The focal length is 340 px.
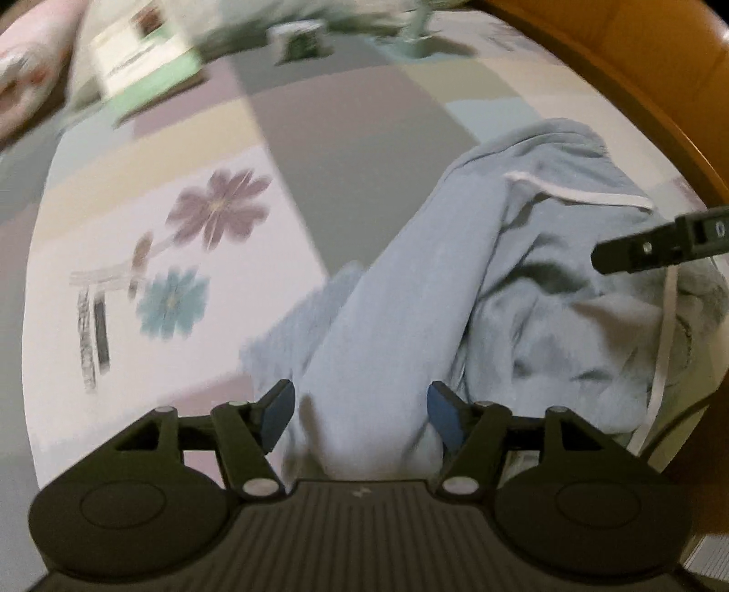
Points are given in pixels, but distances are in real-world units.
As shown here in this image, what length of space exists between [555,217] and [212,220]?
361mm

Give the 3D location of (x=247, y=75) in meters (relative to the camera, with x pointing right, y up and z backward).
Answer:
(-0.175, 0.359, -0.419)

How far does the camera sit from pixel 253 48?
46.5 centimetres

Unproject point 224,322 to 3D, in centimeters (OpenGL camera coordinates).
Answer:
(-11.1, -1.2, -26.5)

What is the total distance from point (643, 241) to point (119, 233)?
0.441m

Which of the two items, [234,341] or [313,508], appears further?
[234,341]

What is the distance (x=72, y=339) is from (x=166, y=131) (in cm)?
29.5

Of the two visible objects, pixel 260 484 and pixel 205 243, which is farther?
pixel 205 243

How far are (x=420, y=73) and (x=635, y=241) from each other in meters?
0.447

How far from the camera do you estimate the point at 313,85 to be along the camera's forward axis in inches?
15.90

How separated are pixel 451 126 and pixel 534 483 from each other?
0.425m

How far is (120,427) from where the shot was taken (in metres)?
0.219

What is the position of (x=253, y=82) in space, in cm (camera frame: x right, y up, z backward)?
(-15.8, 33.3, -40.8)

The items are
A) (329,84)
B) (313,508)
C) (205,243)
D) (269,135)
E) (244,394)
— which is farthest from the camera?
(329,84)

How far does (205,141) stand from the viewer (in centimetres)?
35.2

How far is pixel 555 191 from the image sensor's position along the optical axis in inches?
13.16

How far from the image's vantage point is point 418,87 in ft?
1.362

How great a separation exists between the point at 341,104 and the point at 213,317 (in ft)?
1.015

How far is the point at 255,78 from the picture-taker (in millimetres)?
414

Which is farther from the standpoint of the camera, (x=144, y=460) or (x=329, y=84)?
(x=329, y=84)

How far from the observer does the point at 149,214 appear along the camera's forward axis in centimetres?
30.6

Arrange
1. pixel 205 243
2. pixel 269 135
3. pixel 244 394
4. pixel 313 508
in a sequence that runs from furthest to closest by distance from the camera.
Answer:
pixel 269 135, pixel 205 243, pixel 244 394, pixel 313 508

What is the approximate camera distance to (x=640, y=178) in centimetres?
38.6
